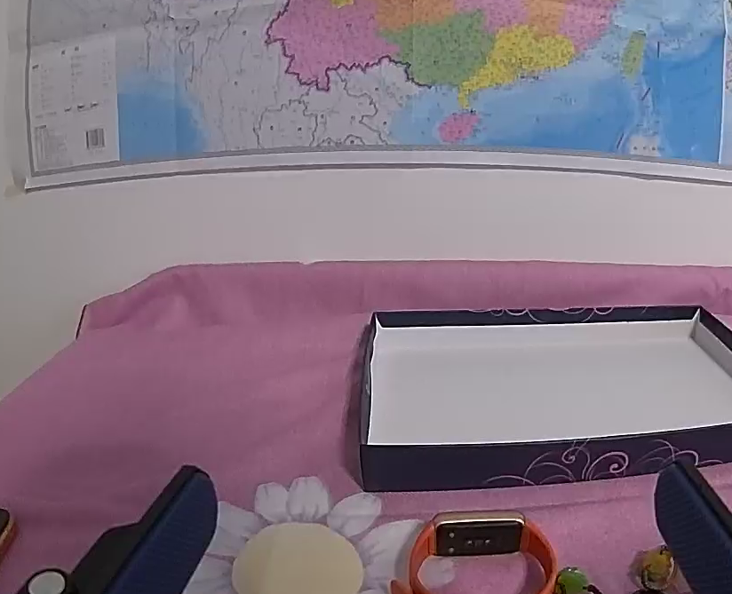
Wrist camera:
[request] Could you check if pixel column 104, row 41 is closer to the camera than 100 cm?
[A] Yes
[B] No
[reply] [A] Yes
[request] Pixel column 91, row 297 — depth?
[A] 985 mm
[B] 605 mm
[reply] [B] 605 mm
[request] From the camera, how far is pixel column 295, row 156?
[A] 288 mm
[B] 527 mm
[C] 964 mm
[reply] [B] 527 mm
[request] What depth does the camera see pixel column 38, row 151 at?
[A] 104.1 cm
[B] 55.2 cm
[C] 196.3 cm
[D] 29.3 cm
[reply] [B] 55.2 cm
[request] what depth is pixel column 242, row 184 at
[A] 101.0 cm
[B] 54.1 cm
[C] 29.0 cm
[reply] [B] 54.1 cm
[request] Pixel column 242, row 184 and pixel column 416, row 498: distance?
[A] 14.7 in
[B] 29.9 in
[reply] [A] 14.7 in
